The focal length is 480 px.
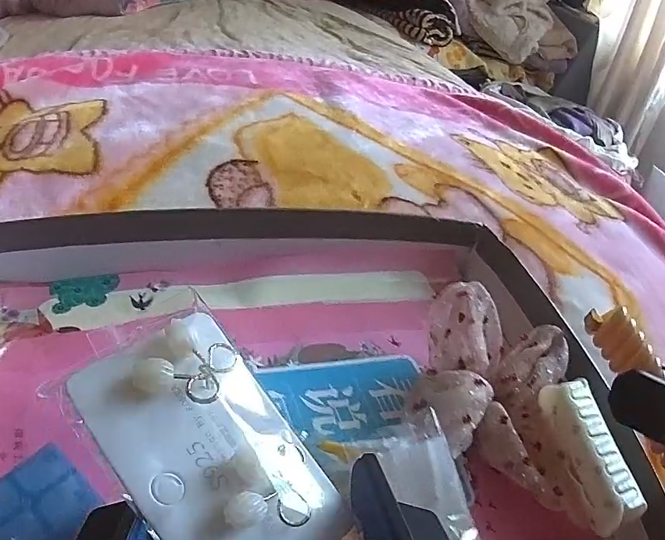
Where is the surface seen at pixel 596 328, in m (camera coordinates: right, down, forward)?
(0.092, 0.016, 0.148)

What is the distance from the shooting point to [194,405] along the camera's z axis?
9.7 cm

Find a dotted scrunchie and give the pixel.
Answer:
(484,395)

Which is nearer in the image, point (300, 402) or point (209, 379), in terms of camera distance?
point (209, 379)

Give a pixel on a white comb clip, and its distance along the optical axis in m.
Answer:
(598, 457), 0.177 m

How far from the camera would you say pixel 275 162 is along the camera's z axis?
382 millimetres

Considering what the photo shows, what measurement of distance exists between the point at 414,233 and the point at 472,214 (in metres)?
0.133

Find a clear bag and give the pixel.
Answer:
[211,473]

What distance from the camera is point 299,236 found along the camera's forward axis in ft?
0.881

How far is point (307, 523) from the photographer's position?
0.307 feet

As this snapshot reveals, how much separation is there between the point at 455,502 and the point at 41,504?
0.470 feet

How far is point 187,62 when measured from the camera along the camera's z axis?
56.6cm

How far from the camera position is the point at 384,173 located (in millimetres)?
422

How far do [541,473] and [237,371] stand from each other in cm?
15.7

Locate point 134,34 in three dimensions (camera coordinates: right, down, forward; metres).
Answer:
(-0.330, -0.439, 0.744)

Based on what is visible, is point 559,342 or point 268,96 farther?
point 268,96

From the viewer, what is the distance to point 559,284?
354mm

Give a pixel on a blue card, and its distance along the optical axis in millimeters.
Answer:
(348, 395), 213 millimeters

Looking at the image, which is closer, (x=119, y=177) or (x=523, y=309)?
(x=523, y=309)

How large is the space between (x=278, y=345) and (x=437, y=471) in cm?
10.1

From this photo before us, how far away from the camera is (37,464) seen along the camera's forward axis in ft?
0.414
